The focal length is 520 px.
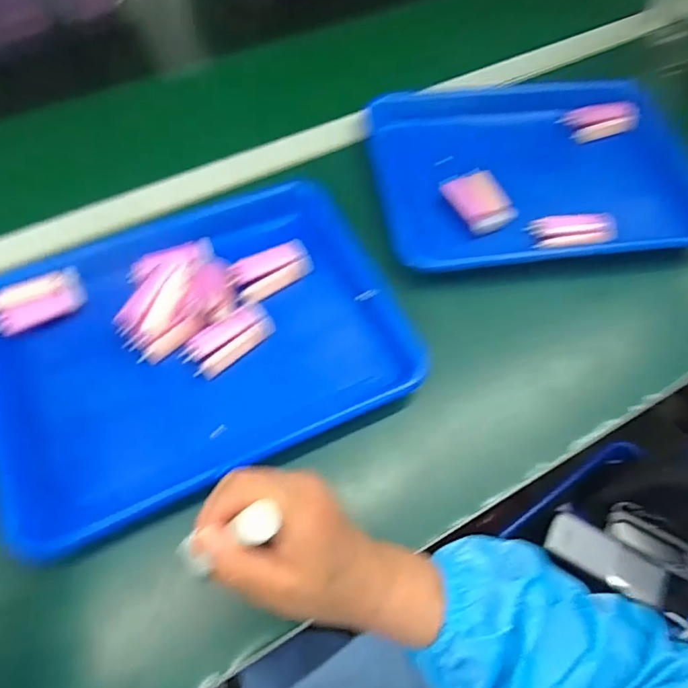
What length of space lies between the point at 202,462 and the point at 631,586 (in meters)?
0.482

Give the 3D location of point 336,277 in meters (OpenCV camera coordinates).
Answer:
(-0.007, -0.062, 0.478)

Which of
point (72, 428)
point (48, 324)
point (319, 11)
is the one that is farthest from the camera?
point (319, 11)

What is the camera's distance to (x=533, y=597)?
0.328 meters

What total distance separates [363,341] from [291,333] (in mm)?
63

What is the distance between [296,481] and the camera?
293 millimetres

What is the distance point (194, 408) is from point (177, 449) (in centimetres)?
3.5

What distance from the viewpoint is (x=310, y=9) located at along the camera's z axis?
76.7cm

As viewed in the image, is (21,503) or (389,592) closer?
(389,592)

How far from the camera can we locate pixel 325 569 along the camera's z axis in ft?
0.937

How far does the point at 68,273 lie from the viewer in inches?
18.13

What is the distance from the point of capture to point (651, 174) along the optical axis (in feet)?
1.817

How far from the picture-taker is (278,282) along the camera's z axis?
475mm

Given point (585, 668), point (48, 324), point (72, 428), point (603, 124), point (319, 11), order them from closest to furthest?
point (585, 668) < point (72, 428) < point (48, 324) < point (603, 124) < point (319, 11)

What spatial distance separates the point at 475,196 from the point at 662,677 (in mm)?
415

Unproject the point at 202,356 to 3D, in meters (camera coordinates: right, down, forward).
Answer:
(-0.120, 0.010, 0.435)

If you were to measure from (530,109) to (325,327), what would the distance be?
413 millimetres

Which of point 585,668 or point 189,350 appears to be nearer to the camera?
point 585,668

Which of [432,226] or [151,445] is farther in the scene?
[432,226]

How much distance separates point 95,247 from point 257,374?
7.80 inches

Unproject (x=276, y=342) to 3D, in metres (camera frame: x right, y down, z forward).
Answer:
(-0.059, -0.001, 0.446)

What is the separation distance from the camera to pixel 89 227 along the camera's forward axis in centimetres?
51.2

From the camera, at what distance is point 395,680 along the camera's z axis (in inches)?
17.58
